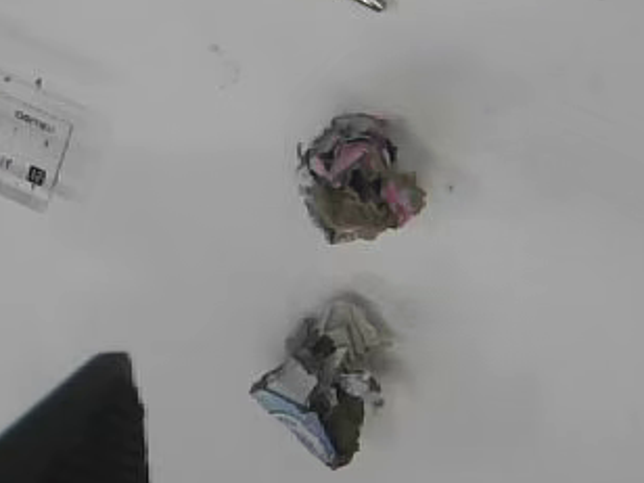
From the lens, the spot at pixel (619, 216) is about 284 millimeters away.
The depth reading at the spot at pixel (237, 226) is 315 millimeters.
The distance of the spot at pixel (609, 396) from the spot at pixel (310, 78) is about 128 millimeters.
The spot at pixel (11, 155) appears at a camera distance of 325 millimeters.
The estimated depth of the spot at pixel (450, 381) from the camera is 313 millimeters.
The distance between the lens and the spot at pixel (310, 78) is 295 millimeters.
